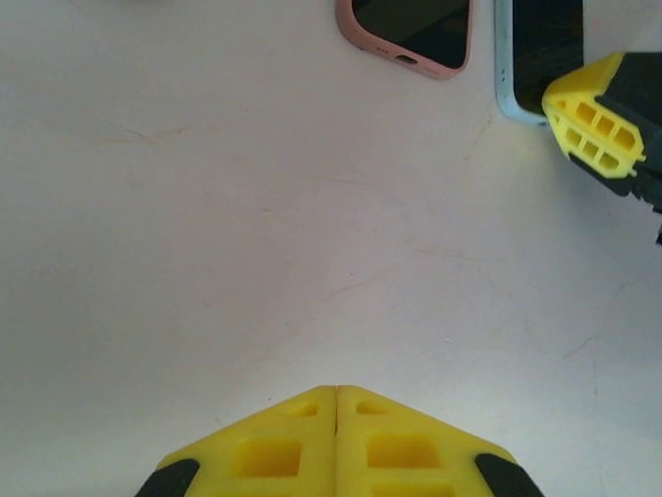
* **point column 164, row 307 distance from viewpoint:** 6.0 inches.
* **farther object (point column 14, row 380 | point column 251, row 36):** Point column 251, row 36.
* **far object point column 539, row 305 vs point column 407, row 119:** Point column 539, row 305.
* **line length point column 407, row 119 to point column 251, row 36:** 3.2 inches.
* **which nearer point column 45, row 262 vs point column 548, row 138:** Point column 45, row 262.
